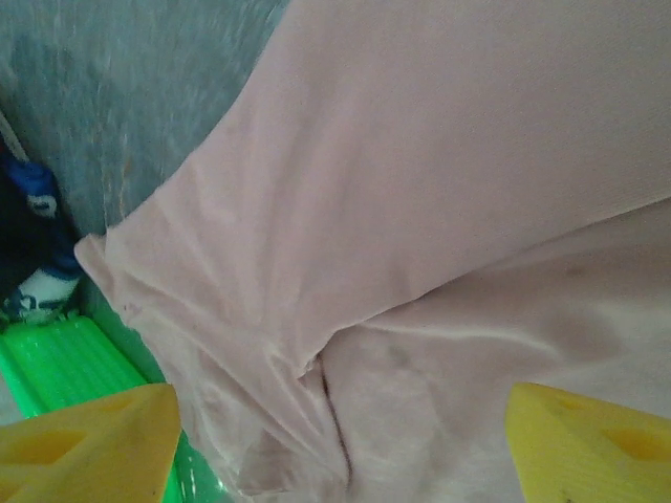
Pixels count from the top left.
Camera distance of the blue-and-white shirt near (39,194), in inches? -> 15.7 in, roughly.
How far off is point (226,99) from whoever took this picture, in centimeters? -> I'd say 19.0 cm.
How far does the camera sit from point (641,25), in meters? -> Maybe 0.090 m.
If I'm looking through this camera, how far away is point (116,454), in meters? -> It's roughly 0.070 m from the lens.
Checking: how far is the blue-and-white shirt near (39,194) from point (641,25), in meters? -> Straight line: 0.476 m.
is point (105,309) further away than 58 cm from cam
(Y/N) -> N
